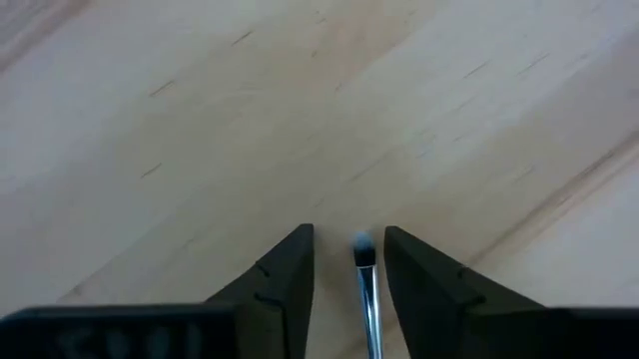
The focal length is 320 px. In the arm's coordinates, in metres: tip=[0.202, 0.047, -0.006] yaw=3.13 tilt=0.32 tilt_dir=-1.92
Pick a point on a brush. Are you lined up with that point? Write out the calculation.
Brush: pixel (362, 243)
Going straight down, the gripper lands at: (352, 238)
Gap right in the image ≈ 0.003 m
Gap up in the image ≈ -0.002 m
Image right, in the arm's axes = (cos(yaw), sin(yaw)) = (cos(3.13), sin(3.13)) = (-1.000, 0.012)
Image up, in the arm's axes = (-sin(yaw), cos(yaw)) = (-0.012, -1.000)
Move = gap right × image right + gap up × image up = 0.003 × (-1.000, 0.012) + (-0.002) × (-0.012, -1.000) = (-0.003, 0.002) m
Goal = tip + move = (0.202, 0.047) + (-0.003, 0.002) = (0.199, 0.049) m
Length of the move = √((-0.003)² + 0.002²) = 0.004 m
Lined up (within 0.02 m)? 0.004 < 0.02, so yes
